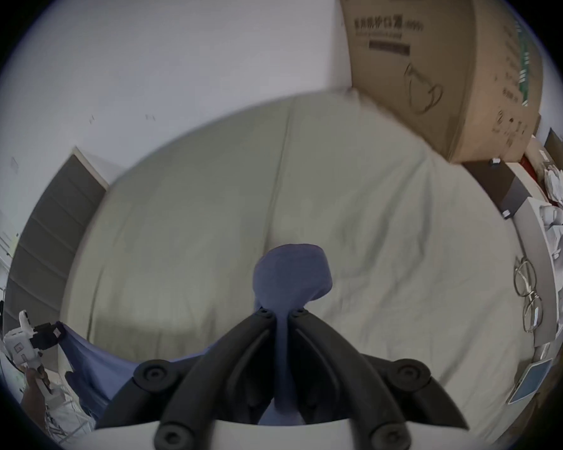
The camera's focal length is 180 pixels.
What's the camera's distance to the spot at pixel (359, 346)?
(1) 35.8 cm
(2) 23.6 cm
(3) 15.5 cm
(3) 15.5 cm
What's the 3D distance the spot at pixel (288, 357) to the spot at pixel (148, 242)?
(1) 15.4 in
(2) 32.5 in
(1) 15.4 in
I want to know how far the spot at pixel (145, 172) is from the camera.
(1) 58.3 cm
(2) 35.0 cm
(1) 58.3 cm
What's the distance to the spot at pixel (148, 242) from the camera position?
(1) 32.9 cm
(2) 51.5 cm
(1) 32.9 cm
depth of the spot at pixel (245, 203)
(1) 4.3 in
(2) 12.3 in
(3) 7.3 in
(2) 12.3 in
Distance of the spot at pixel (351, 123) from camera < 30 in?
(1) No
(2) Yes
(2) Yes
